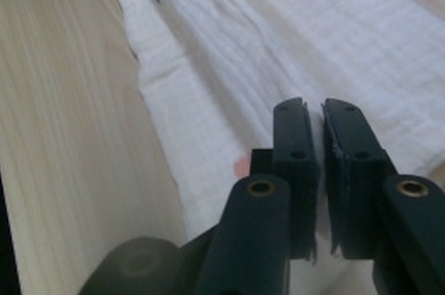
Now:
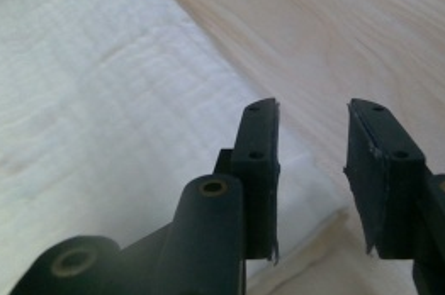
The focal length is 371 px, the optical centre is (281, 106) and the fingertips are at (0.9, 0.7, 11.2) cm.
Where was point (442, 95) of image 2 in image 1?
out of view
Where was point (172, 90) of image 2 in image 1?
[356, 7]
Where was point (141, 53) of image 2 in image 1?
out of view
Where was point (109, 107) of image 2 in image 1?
[295, 22]
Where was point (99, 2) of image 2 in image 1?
out of view
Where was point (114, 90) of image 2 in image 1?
[297, 10]
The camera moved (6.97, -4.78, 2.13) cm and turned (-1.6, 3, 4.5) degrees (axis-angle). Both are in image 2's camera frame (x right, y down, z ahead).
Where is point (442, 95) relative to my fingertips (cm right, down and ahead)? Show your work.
In image 1: out of view, so can't triangulate
Estimated depth: about 15.2 cm
Right of the camera = (x - centre x) * depth / focal length = (442 - 281) * 15.2 / 371 = 6.6 cm
Down from the camera = (y - centre y) * depth / focal length = (95 - 106) * 15.2 / 371 = -0.5 cm
Offset = (right, down, depth) - fingertips = (6.6, -0.5, 15.2) - (0.9, 0.7, 11.2) = (5.7, -1.2, 4.0) cm
Would the fingertips close on that exact spot? no
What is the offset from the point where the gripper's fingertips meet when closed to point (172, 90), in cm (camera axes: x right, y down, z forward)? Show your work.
In image 1: (356, 7)
Lens distortion: small
Without the rotation = (356, 7) rotated by (1.6, -3, -4.5) degrees = (328, -8)
Shift in x = 328 - 172 = 156 px
Pixels from centre = 328 - 281 = 47 px
Depth = (focal length * move right - pixels from centre * move ahead) / shift = (371 * 6.97 - 47 * 2.13) / 156 = (2585.87 - 100.11) / 156 = 2485.76 / 156 = 15.9 cm
Right of the camera = (x - centre x) * depth / focal length = (172 - 281) * 15.9 / 371 = -4.7 cm
Down from the camera = (y - centre y) * depth / focal length = (90 - 106) * 15.9 / 371 = -0.7 cm
Offset = (right, down, depth) - fingertips = (-4.7, -0.7, 15.9) - (0.9, 0.7, 11.2) = (-5.6, -1.4, 4.7) cm
Would the fingertips close on that exact spot? no
